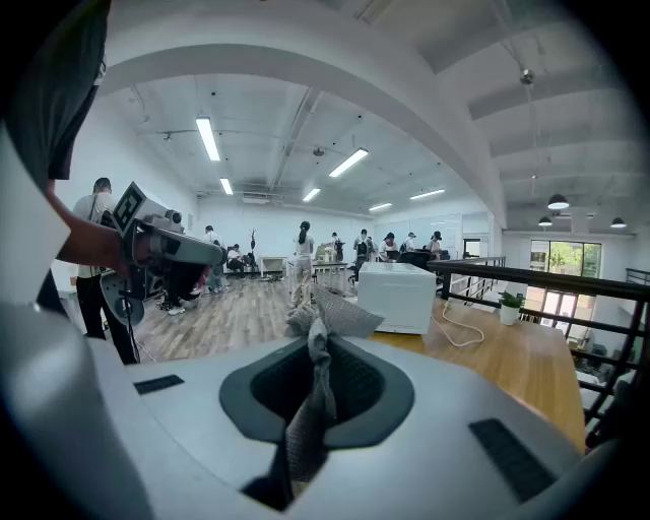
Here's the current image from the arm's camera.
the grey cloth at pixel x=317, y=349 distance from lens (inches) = 3.5
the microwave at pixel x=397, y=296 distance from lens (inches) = 21.8
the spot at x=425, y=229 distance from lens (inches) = 194.0
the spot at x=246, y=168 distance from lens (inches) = 149.7
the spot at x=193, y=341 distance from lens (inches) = 55.3
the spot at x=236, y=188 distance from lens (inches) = 183.9
